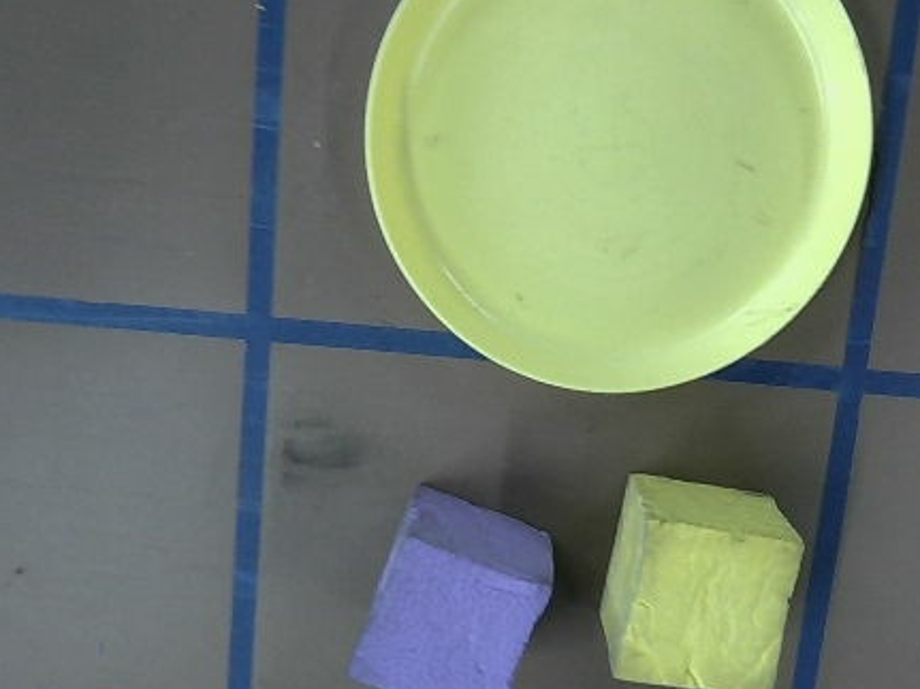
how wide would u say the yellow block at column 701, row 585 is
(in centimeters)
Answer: Best guess: 7.4 cm.
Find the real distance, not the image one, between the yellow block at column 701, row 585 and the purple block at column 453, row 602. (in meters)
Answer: Roughly 0.088 m in a straight line.
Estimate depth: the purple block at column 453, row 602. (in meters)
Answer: Somewhere near 0.347 m.
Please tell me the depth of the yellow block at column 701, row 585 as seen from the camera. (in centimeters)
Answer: Roughly 35.1 cm.
